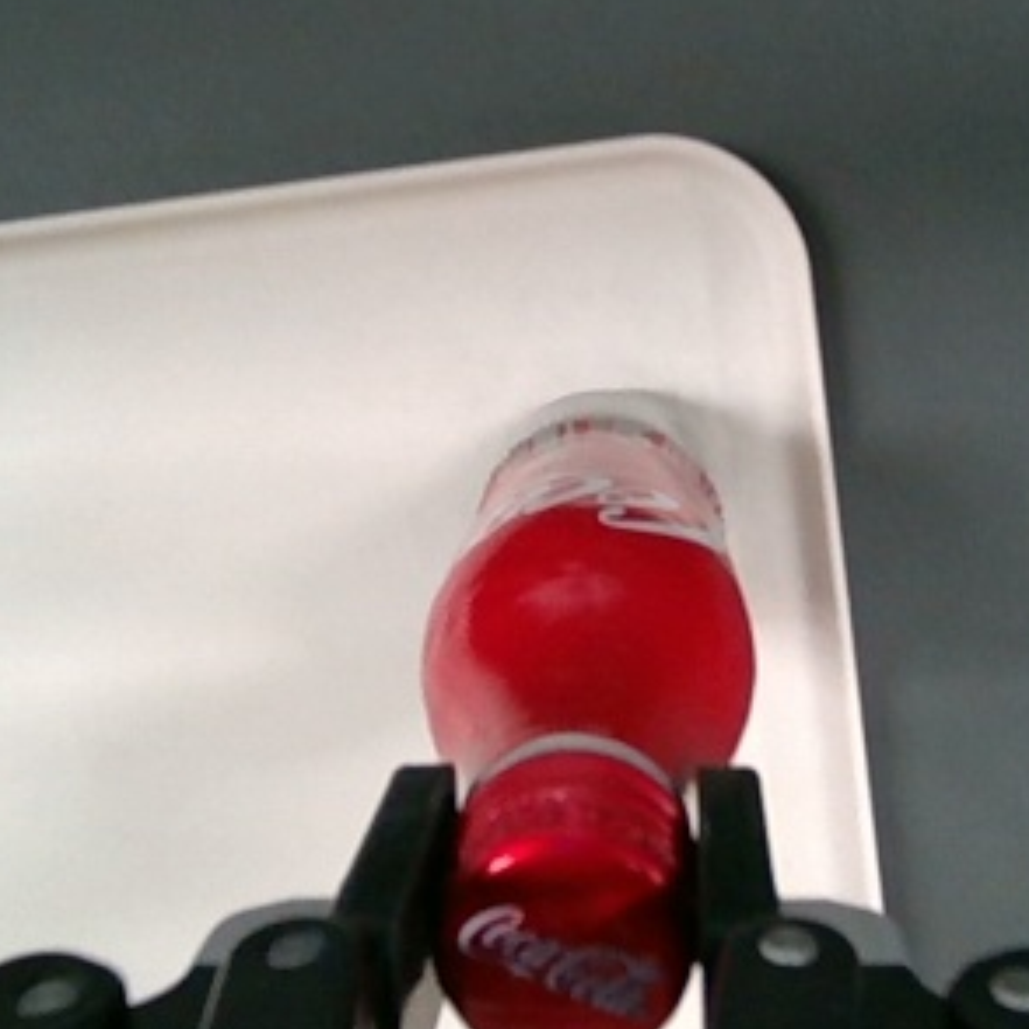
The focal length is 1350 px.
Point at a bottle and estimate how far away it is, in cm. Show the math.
Position in the image: (593, 624)
Edges: (432, 731), (740, 731)
Apparent span = 740 - 432 = 308 px
Actual span ≈ 4.0 cm
Depth = focal length × actual span / apparent span = 1350 × 4.0 / 308 = 17.5 cm
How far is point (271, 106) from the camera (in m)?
0.32
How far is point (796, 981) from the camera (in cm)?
10.3
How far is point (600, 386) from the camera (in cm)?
31.6
